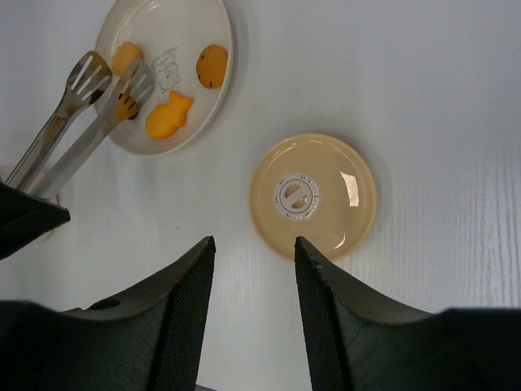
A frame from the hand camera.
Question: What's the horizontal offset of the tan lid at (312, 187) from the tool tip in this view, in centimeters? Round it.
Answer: About 5 centimeters right.

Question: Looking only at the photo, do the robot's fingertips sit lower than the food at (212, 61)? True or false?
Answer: True.

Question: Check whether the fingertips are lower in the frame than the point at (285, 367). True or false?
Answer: False.

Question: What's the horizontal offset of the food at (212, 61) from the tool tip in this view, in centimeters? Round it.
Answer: About 4 centimeters left.

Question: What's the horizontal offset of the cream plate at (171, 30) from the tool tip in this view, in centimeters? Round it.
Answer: About 10 centimeters left.

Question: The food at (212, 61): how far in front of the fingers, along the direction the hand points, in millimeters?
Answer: 232 millimeters or so.

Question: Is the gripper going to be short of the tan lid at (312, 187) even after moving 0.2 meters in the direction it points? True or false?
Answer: False

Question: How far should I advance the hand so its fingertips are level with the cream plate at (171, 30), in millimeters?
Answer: Still 291 millimeters.

